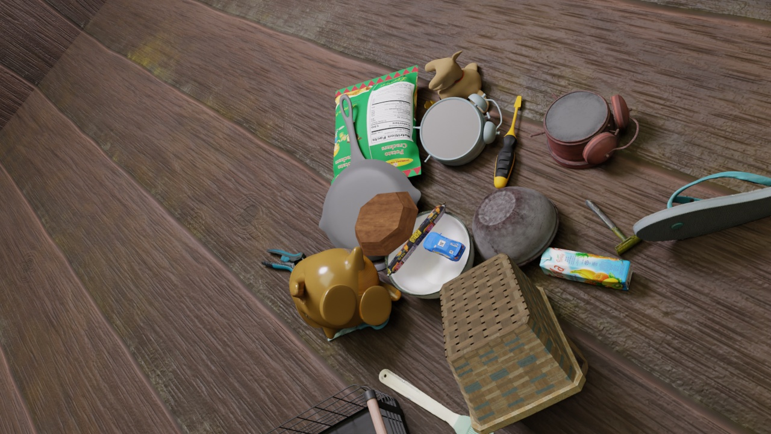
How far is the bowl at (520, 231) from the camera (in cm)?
87.8
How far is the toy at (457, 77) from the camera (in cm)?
106.7
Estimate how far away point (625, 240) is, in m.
0.830
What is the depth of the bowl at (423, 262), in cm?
93.0
